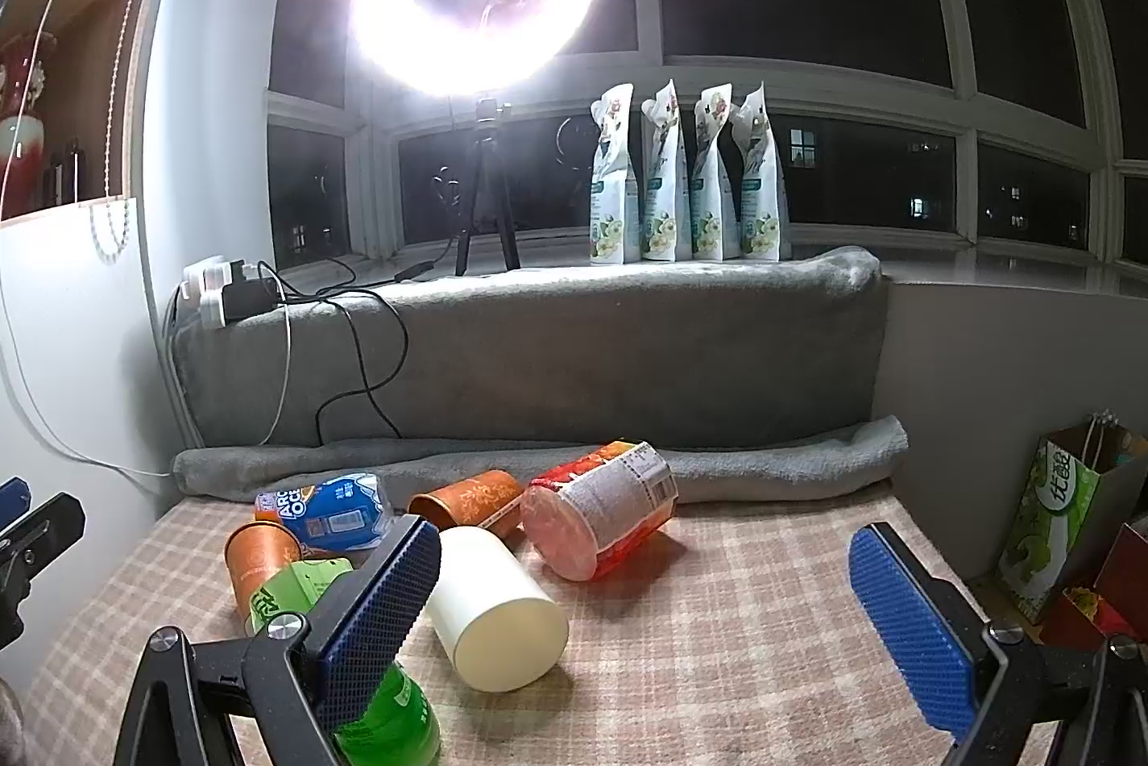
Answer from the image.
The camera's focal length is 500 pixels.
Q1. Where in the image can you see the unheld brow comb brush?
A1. Not in frame

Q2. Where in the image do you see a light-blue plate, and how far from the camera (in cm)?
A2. Light-blue plate not found

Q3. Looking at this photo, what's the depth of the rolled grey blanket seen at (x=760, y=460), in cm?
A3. 41.7 cm

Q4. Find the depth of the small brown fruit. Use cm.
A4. Not in view

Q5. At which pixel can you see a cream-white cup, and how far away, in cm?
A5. (x=498, y=618), 23.6 cm

